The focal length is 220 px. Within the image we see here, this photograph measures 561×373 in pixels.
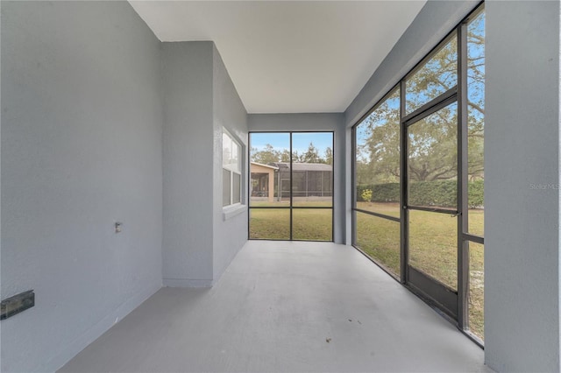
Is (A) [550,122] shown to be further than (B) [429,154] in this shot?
No

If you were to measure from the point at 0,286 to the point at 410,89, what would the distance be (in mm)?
3797

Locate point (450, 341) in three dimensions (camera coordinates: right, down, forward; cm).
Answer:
(133, 120, 168)

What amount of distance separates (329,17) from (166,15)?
5.39ft

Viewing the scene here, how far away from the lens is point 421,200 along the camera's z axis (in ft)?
8.00

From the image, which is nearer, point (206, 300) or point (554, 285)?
point (554, 285)

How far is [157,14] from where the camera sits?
217cm

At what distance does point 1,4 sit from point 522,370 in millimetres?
3490

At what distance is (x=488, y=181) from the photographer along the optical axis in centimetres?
143

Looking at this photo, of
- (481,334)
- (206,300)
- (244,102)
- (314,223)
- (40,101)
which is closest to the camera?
(40,101)

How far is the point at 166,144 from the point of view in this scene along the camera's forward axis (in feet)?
8.64

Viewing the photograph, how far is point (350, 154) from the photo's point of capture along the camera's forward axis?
475cm

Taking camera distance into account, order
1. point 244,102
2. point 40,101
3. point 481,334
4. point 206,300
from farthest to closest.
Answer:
point 244,102 > point 206,300 > point 481,334 > point 40,101

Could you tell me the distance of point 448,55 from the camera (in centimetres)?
205

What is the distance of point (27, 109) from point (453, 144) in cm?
314

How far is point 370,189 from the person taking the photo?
3928mm

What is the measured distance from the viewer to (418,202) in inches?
97.6

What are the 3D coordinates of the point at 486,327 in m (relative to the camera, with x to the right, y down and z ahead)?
(1.38, 0.95, 1.46)

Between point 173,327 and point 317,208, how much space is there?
3.79 metres

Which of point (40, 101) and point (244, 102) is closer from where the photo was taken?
point (40, 101)

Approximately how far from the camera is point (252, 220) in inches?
205

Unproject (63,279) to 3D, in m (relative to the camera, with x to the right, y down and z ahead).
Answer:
(-1.46, 0.63, 1.45)

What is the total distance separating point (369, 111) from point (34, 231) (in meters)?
4.27
